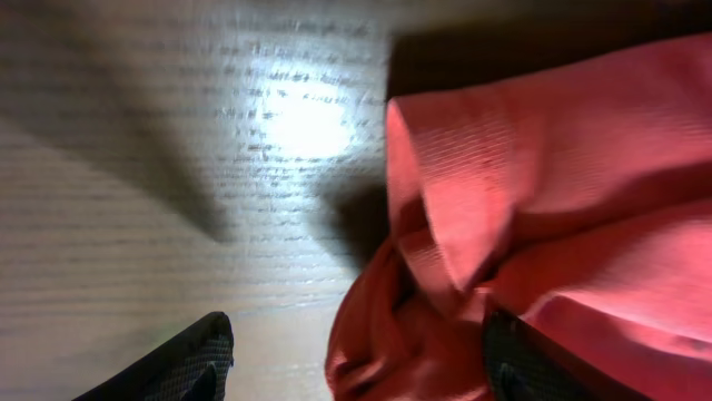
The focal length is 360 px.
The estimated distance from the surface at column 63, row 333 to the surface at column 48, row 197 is 7 cm.
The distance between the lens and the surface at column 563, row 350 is 7 cm.
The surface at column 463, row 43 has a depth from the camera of 7 cm.
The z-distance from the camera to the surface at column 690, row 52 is 7 cm.
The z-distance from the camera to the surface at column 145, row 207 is 9 cm.
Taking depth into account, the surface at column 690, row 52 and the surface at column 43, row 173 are 13 cm apart.
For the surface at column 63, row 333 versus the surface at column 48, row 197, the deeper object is the surface at column 63, row 333.
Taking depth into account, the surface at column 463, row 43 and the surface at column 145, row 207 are 8 cm apart.
